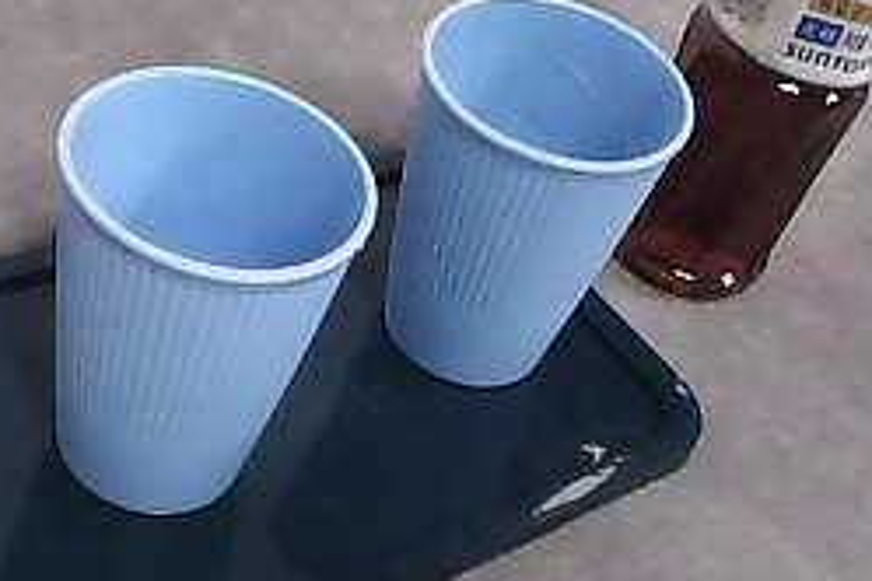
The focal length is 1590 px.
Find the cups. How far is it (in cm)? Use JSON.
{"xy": [197, 313], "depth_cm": 39.0}
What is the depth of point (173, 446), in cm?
43.4
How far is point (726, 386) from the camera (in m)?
0.561
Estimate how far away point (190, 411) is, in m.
0.422
